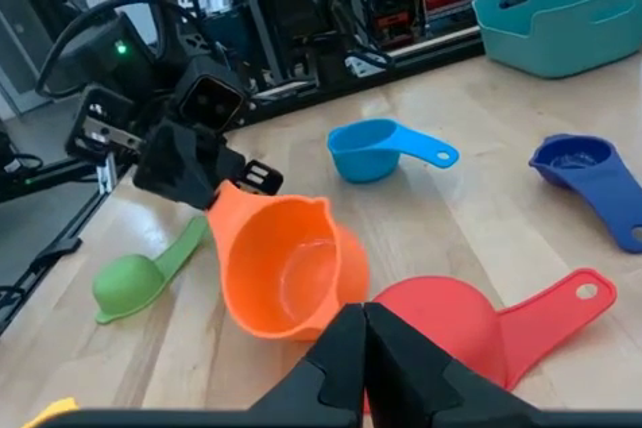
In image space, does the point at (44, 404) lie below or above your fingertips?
below
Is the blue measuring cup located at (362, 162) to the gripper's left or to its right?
right
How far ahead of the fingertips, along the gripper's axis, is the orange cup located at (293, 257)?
about 16.8 cm
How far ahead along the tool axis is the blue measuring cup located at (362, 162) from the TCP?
about 31.0 cm
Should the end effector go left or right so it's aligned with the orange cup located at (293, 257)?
left
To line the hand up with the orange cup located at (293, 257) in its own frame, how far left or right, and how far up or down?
left 2.7 cm; down 5.2 cm
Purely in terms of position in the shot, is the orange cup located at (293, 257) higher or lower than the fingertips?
higher
